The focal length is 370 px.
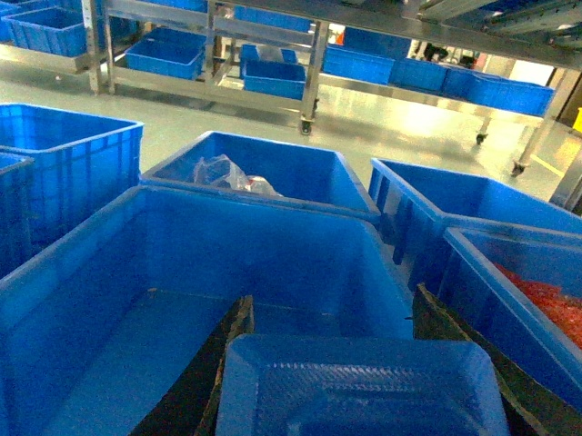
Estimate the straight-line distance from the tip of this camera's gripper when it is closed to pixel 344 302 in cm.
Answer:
42.6

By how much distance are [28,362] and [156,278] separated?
0.25m

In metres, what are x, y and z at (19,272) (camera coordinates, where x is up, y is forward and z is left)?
(-0.034, 0.267, 0.204)

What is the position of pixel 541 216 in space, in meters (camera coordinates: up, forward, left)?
(0.020, 0.786, -0.519)

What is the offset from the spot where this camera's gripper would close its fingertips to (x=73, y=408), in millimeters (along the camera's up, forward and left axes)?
(-151, 247, 222)

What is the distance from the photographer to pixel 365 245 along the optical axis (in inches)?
18.28

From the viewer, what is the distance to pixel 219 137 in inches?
36.20

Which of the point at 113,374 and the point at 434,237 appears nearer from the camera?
the point at 113,374

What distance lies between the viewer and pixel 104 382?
379 mm

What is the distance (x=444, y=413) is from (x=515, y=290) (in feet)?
1.20

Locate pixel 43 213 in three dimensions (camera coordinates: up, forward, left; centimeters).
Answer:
(2.1, 57.4, 40.1)

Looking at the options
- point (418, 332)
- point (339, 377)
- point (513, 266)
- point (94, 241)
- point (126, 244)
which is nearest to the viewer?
point (339, 377)

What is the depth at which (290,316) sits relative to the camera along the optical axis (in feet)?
1.73

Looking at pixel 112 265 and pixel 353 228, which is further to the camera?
pixel 353 228

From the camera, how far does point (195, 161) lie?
76.2 cm

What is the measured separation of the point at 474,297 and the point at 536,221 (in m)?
0.48

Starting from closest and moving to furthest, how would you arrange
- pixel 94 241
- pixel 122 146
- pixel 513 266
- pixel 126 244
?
pixel 94 241 → pixel 126 244 → pixel 513 266 → pixel 122 146

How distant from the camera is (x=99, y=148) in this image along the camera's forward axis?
714 mm

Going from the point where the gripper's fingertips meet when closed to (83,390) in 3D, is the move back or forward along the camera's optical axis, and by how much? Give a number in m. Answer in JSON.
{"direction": "forward", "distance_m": 0.267}

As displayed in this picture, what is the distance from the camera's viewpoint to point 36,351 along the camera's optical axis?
0.29m

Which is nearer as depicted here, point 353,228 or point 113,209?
point 113,209

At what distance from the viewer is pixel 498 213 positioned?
3.010ft

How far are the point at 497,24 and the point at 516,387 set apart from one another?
0.88 m

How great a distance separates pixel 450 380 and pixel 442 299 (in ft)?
1.63

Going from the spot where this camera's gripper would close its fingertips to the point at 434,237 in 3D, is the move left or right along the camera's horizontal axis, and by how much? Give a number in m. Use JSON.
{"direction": "right", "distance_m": 0.197}

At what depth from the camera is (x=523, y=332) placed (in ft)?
1.12

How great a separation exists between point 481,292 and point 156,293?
424 mm
